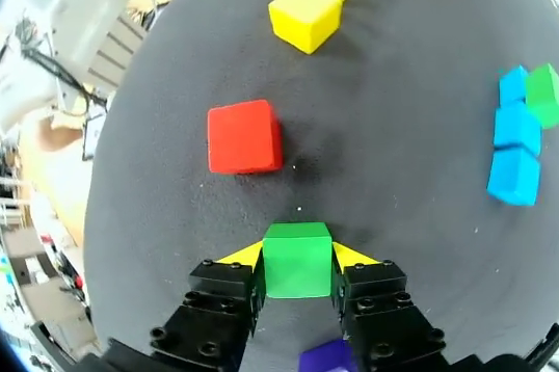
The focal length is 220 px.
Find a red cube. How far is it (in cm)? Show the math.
Pixel: (244, 136)
Opposite edges: (245, 102), (245, 174)
Size in the image = 174 - 102 = 72 px
Physical size ≈ 3.1 cm
Depth = focal length × physical size / size in the image = 220 × 3.1 / 72 = 9.5 cm
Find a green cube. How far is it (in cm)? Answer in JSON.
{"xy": [297, 275], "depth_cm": 8.5}
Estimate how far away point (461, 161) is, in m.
0.12
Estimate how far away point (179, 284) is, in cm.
11.7
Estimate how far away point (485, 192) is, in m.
0.11
